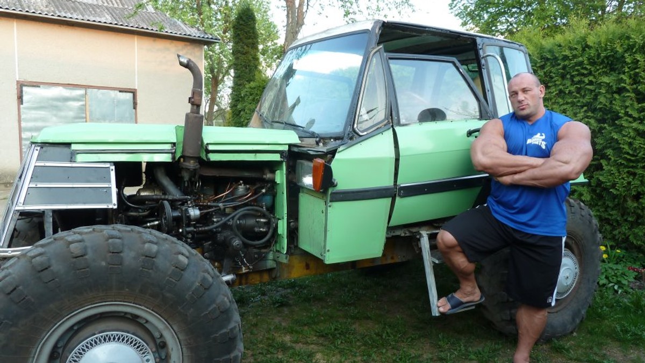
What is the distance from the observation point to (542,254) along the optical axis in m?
3.16

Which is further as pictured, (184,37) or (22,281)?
(184,37)

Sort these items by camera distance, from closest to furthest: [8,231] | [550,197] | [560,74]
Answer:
[8,231]
[550,197]
[560,74]

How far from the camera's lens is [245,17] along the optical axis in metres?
14.0

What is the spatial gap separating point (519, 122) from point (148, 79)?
36.9ft

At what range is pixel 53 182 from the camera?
8.35 ft

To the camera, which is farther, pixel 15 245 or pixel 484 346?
pixel 484 346

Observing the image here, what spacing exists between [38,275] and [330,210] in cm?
157

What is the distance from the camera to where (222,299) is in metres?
2.51

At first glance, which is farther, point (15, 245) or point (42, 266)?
point (15, 245)

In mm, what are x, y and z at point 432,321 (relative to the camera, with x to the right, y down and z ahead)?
(953, 1214, 4281)

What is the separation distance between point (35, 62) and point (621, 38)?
11.6m

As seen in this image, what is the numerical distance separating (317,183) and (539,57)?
452 centimetres

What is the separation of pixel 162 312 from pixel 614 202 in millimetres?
5047

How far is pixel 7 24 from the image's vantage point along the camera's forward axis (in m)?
11.0

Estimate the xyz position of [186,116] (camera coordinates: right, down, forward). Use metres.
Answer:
(-0.79, -0.38, 2.85)

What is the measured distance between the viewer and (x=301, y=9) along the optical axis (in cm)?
1350

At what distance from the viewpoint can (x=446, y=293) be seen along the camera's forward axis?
16.0 ft

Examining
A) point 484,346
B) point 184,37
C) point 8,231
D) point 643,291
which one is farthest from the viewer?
point 184,37

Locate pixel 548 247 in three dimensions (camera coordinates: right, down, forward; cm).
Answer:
(144, 42, 315)

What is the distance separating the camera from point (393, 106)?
3350 mm

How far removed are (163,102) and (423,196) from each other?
10.9 m

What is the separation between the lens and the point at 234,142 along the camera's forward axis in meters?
2.91
